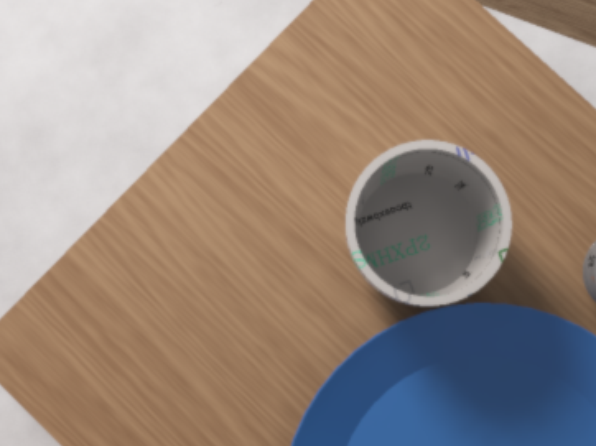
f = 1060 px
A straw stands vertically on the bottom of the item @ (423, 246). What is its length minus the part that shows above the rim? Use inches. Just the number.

3.1

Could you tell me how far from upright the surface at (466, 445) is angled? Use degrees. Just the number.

90

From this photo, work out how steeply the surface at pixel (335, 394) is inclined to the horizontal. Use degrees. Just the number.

33

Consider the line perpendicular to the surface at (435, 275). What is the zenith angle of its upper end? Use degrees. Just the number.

0

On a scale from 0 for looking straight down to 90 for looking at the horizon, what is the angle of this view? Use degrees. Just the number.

5

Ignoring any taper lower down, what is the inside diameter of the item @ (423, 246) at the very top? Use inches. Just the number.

3.2

